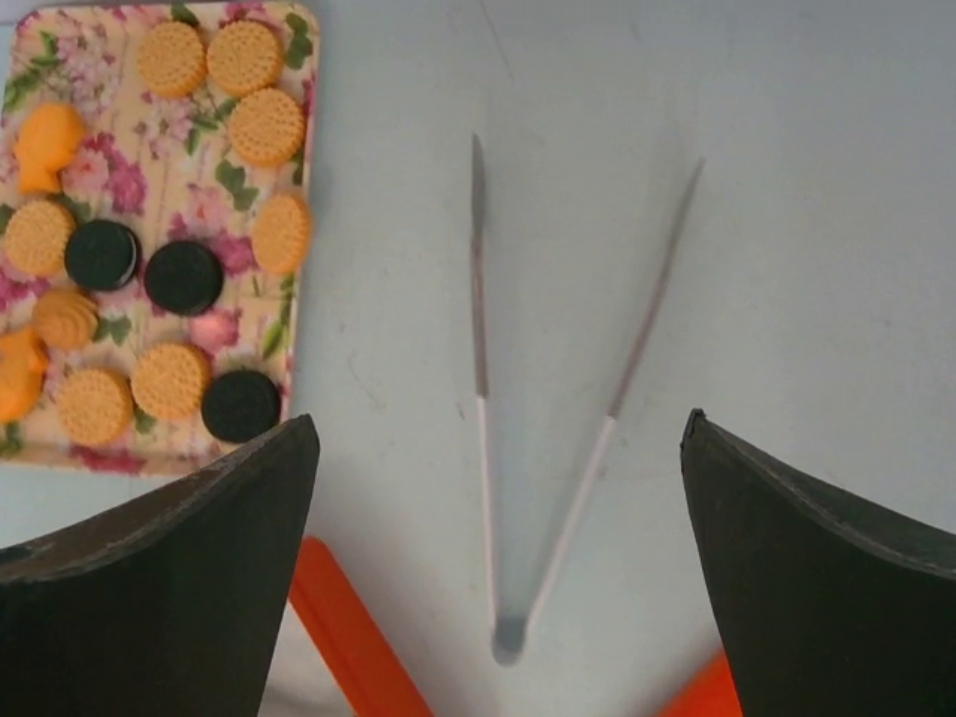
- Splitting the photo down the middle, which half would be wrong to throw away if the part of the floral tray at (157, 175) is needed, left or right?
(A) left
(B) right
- A
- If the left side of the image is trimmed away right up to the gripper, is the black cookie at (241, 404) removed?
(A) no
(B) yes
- B
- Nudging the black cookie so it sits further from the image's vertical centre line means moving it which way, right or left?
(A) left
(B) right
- A
